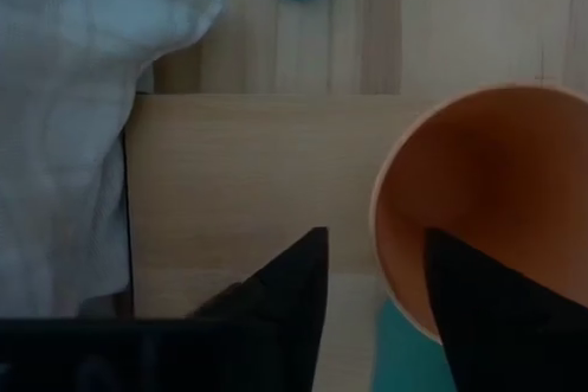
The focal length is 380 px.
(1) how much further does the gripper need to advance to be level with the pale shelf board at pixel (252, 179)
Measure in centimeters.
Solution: 13.5 cm
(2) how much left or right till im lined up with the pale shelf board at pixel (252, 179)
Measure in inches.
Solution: Left by 2.8 in
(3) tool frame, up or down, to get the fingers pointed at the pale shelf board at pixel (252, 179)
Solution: Down
